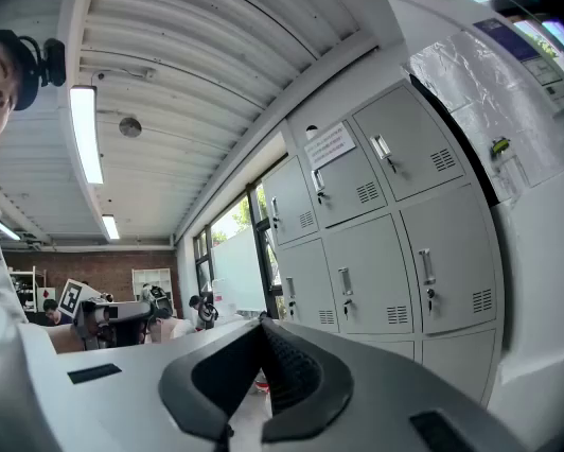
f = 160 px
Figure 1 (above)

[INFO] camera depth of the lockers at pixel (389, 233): 0.52 m
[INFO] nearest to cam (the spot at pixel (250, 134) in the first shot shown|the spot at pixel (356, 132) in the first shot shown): the spot at pixel (356, 132) in the first shot shown
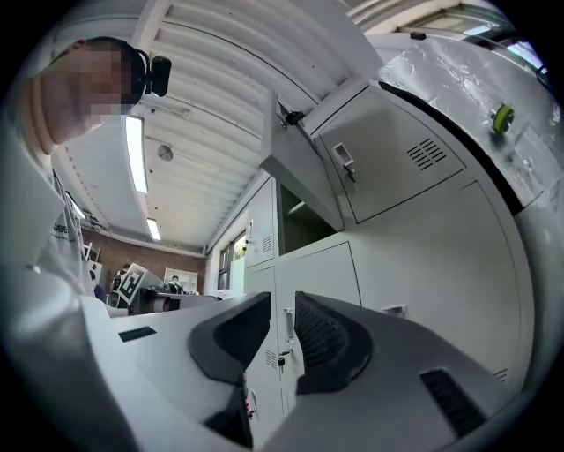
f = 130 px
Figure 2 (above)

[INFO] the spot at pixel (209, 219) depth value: 2.98 m
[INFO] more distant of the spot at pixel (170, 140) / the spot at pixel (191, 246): the spot at pixel (191, 246)
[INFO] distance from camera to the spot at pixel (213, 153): 1.58 m
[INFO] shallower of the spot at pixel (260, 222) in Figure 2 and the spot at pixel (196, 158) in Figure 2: the spot at pixel (260, 222) in Figure 2
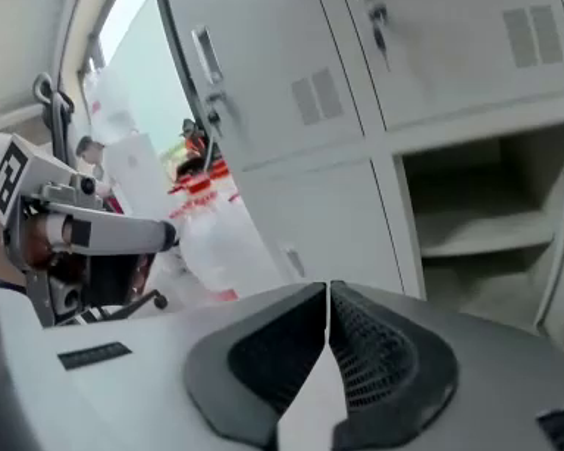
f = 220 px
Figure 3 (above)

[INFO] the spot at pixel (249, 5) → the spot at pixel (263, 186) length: 0.31 m
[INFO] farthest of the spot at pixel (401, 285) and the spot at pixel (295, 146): the spot at pixel (401, 285)
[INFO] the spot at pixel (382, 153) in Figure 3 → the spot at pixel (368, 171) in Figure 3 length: 0.04 m
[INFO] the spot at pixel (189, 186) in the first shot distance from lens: 2.46 m
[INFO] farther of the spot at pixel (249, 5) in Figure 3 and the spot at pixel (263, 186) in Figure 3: the spot at pixel (263, 186) in Figure 3
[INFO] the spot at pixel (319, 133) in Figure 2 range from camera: 0.48 m
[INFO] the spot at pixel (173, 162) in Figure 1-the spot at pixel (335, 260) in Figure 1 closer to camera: the spot at pixel (335, 260) in Figure 1
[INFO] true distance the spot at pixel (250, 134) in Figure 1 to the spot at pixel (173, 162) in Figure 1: 1.16 m
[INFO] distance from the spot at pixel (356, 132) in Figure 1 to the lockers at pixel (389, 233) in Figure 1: 0.44 m
